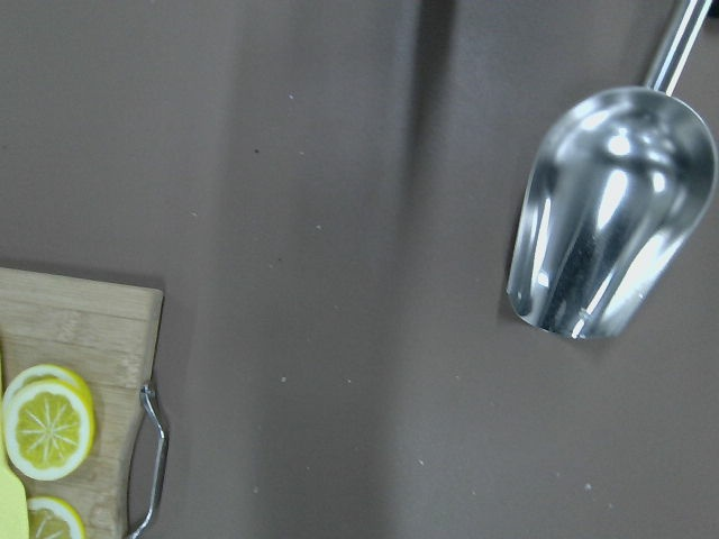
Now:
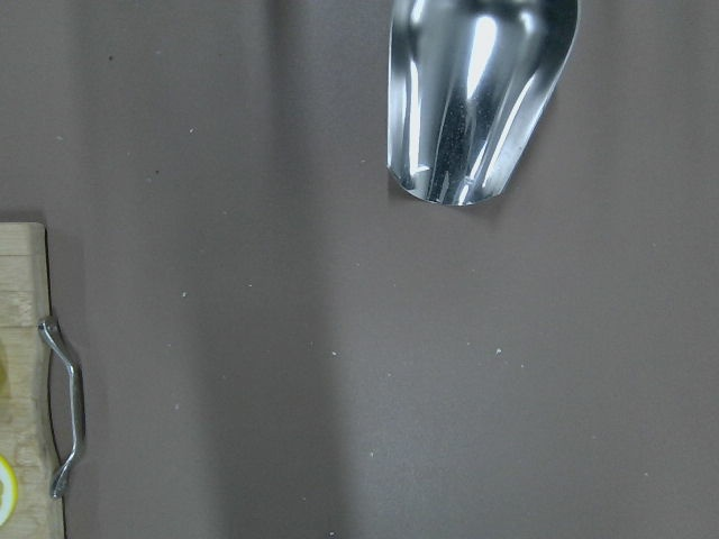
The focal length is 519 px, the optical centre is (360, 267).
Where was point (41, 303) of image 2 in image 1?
[146, 367]
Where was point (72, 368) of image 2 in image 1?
[163, 435]
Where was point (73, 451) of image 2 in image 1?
[146, 520]
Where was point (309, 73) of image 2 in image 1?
[438, 191]
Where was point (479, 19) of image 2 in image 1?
[612, 171]
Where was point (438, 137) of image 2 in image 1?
[560, 267]
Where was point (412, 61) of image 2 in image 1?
[547, 193]
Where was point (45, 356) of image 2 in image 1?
[138, 419]
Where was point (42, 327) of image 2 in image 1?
[143, 391]
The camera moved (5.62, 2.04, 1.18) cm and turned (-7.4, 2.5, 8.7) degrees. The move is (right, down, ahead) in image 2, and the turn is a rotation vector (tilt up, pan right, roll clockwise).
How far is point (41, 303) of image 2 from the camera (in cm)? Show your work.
Match in image 1: (146, 367)
Lens distortion: small
Corrected for the turn = (146, 367) rotated by (7.4, -2.5, -8.7) degrees = (136, 333)
Disparity in x = 136 − 41 = 95 px
Pixels from centre = 136 − 360 = -224 px
Depth = (focal length × move right − pixels from centre × move ahead) / disparity = (519 × 5.62 − (-224) × 1.18) / 95 = (2916.78 − (-264.32)) / 95 = 3181.1 / 95 = 33.5 cm
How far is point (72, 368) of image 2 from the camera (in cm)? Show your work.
Match in image 1: (163, 435)
Lens distortion: small
Corrected for the turn = (163, 435) rotated by (7.4, -2.5, -8.7) degrees = (167, 394)
Disparity in x = 167 − 72 = 95 px
Pixels from centre = 167 − 360 = -193 px
Depth = (focal length × move right − pixels from centre × move ahead) / disparity = (519 × 5.62 − (-193) × 1.18) / 95 = (2916.78 − (-227.74)) / 95 = 3144.52 / 95 = 33.1 cm
